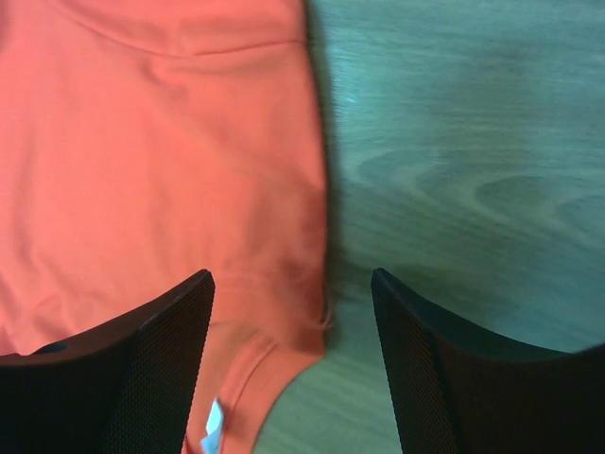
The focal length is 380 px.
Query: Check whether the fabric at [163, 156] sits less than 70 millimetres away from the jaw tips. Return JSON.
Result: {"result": false}
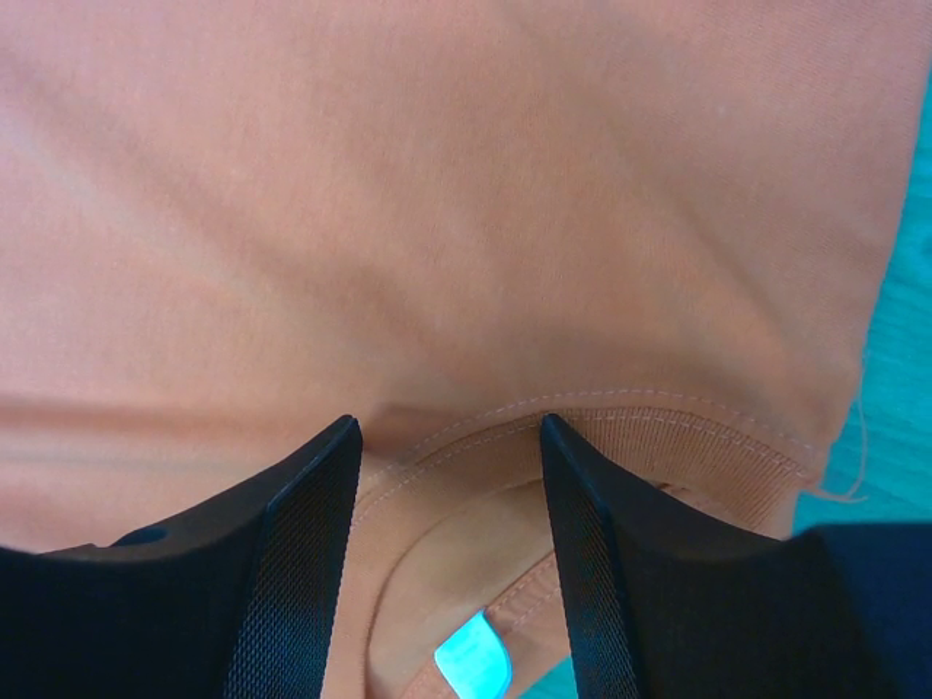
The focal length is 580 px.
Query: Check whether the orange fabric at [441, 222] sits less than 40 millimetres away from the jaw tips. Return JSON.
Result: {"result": false}
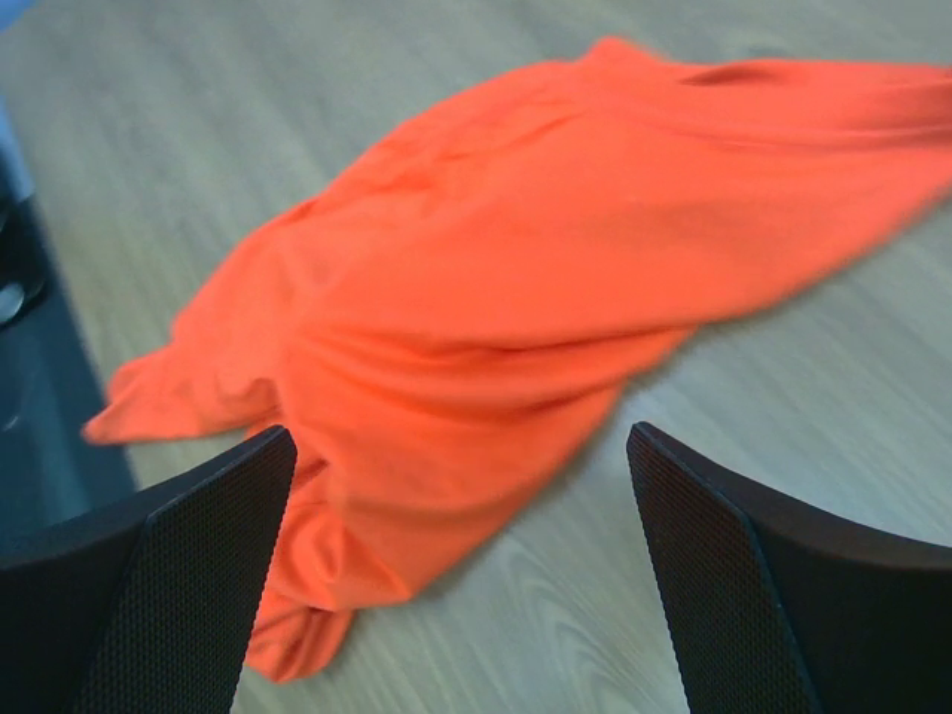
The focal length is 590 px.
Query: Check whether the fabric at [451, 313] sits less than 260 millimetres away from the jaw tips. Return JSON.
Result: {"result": true}
